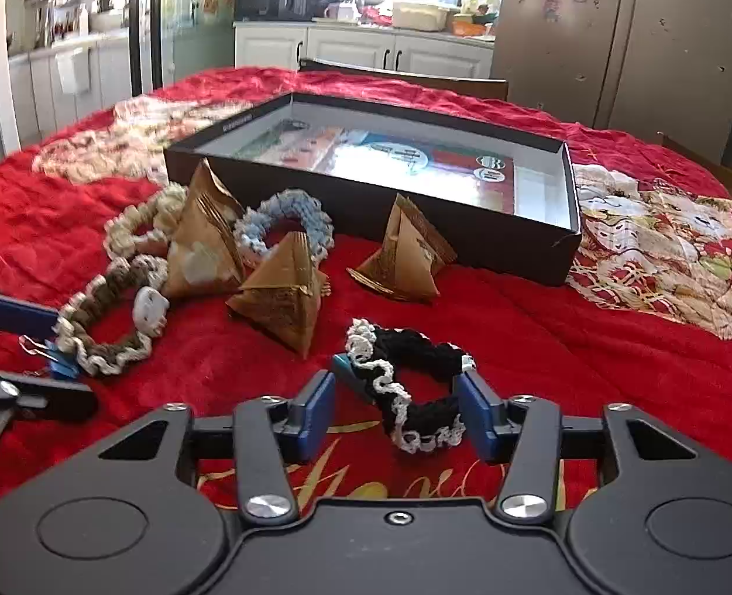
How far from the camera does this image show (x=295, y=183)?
0.951 feet

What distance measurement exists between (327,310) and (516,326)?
0.105 meters

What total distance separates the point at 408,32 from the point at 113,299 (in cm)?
186.7

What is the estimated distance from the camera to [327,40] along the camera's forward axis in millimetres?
1788

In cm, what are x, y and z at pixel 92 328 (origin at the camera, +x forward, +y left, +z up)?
(20.7, 15.1, -1.9)

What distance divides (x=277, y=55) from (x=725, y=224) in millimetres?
2108

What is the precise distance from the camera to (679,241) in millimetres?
331

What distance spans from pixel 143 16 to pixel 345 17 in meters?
0.982

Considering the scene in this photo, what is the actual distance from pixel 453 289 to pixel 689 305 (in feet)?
0.600

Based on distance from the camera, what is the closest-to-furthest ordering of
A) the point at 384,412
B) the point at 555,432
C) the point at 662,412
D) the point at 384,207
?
1. the point at 555,432
2. the point at 384,412
3. the point at 662,412
4. the point at 384,207

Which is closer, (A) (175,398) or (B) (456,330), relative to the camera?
(A) (175,398)

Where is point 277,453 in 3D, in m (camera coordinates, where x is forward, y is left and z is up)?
(0.074, 0.016, -0.028)

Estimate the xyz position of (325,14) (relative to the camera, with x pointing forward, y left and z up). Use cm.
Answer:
(185.1, 22.7, 140.9)

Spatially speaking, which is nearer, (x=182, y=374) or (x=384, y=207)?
(x=182, y=374)

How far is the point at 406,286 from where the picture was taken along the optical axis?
0.779ft

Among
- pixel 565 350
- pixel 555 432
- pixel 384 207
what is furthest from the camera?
pixel 384 207

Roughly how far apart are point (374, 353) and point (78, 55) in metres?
3.135

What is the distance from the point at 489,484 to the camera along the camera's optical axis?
0.511 ft

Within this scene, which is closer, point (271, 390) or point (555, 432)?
point (555, 432)

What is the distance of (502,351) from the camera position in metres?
0.217

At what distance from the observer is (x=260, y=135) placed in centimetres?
43.2

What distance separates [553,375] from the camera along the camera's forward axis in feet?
0.670

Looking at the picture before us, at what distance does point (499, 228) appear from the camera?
25.5 cm
